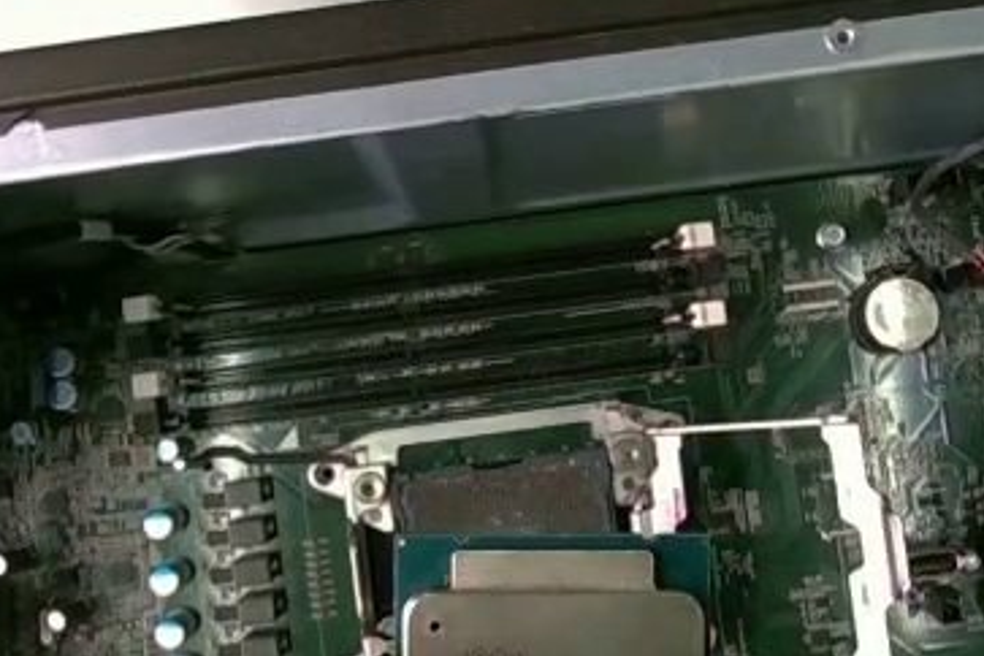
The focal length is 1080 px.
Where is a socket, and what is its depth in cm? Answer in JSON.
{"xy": [505, 494], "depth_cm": 28.8}
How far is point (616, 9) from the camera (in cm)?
14.9
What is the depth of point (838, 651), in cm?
28.6
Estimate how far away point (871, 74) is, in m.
0.154
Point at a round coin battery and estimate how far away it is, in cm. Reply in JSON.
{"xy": [895, 313], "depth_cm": 28.9}
